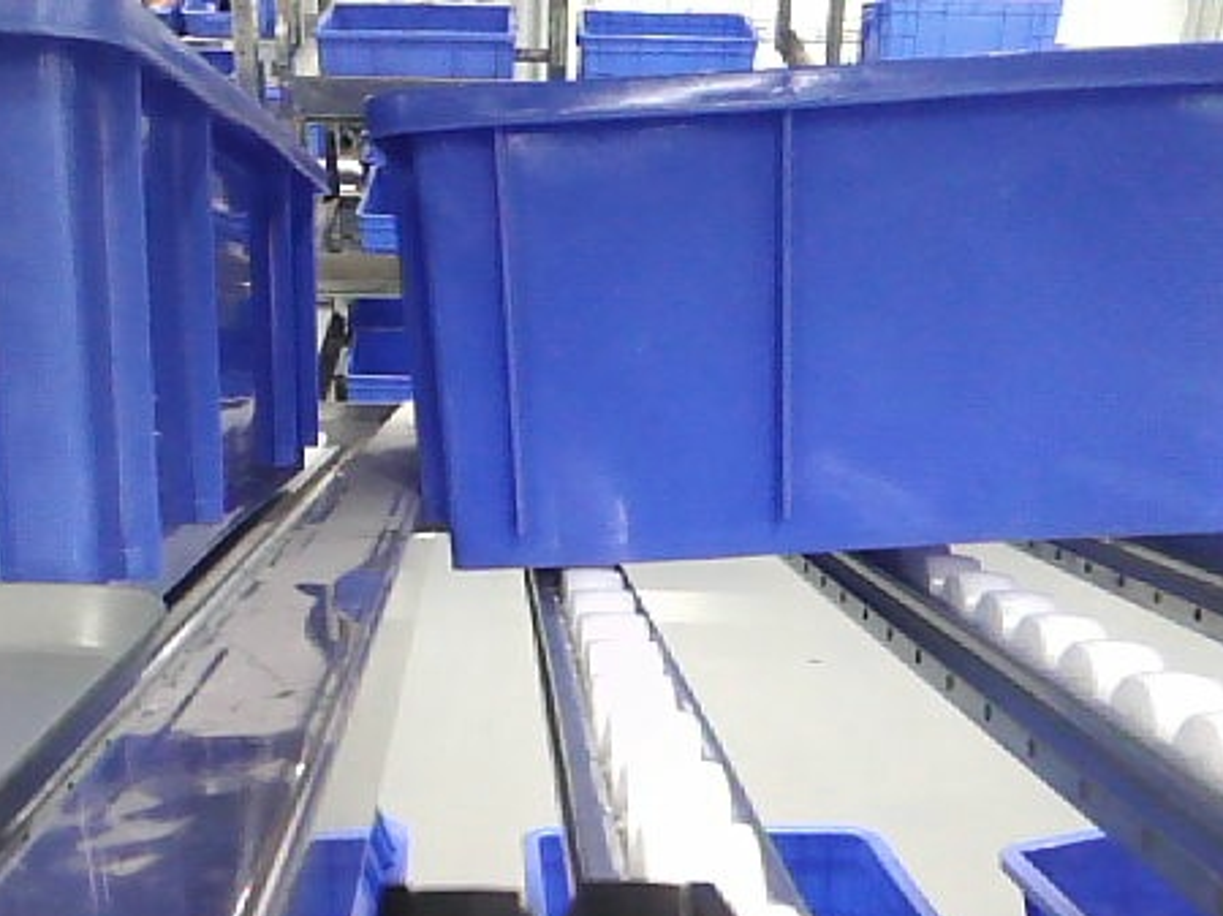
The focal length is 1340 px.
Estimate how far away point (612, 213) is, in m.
0.477
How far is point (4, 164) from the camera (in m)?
0.341
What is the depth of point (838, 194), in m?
0.473
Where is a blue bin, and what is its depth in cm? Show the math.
Pixel: (740, 381)
Edge pixels: (885, 67), (909, 544)
Size in the image = sqrt((909 - 885)^2 + (544 - 67)^2) = 478 px
Physical size ≈ 16.9 cm
Distance from the camera = focal length * physical size / size in the image = 1340 * 16.9 / 478 = 47.4 cm
